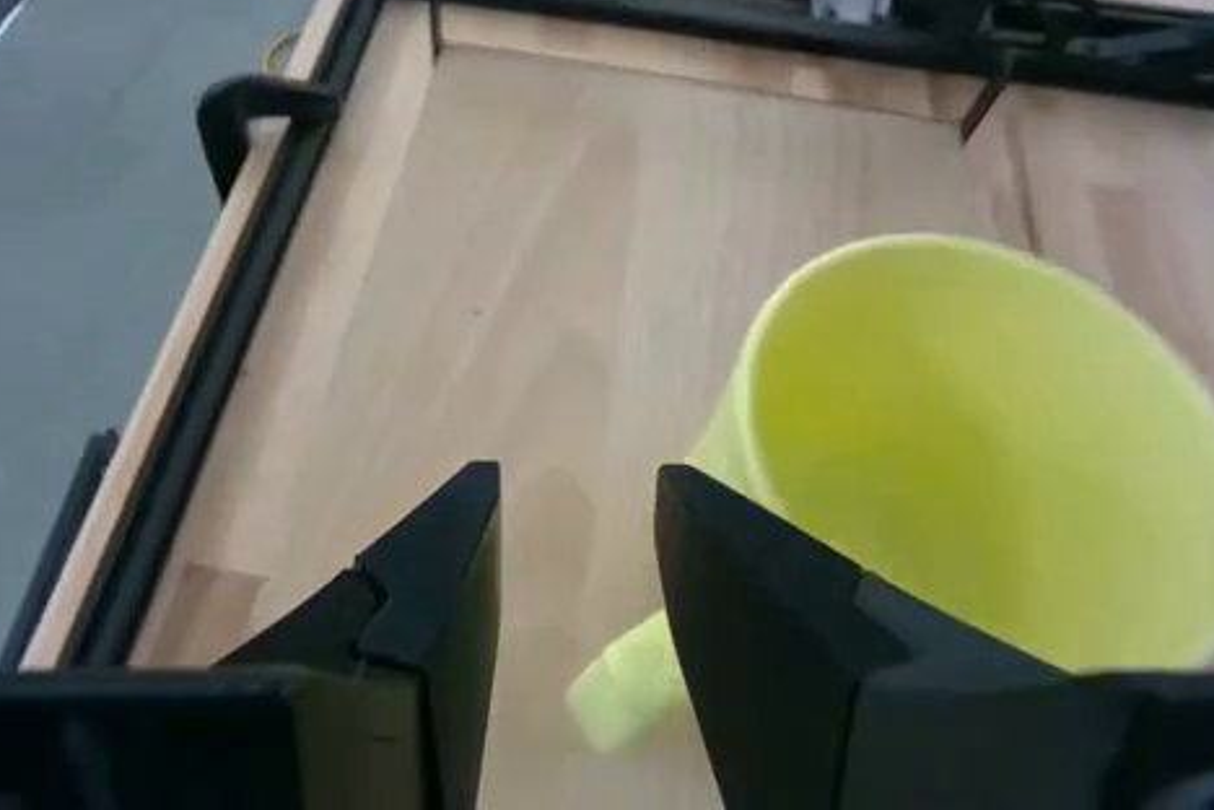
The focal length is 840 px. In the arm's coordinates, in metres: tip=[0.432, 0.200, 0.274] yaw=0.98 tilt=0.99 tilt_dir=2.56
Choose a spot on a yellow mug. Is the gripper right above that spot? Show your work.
Yellow mug: at (968, 421)
Where the gripper would land: (555, 710)
Offset right in the image ≈ 0.078 m
Offset up in the image ≈ 0.036 m
Image right, in the arm's axes = (cos(yaw), sin(yaw)) = (cos(0.98), sin(0.98)) = (0.557, 0.830)
Image up, in the arm's axes = (-sin(yaw), cos(yaw)) = (-0.830, 0.557)
Move = offset right · image right + offset up · image up = 0.078 · (0.557, 0.830) + 0.036 · (-0.830, 0.557) = (0.014, 0.085) m
New position = tip + move = (0.432, 0.200) + (0.014, 0.085) = (0.446, 0.285) m
Length of the move = √(0.014² + 0.085²) = 0.086 m
Lined up (within 0.02 m)? 0.086 ≥ 0.02, so no
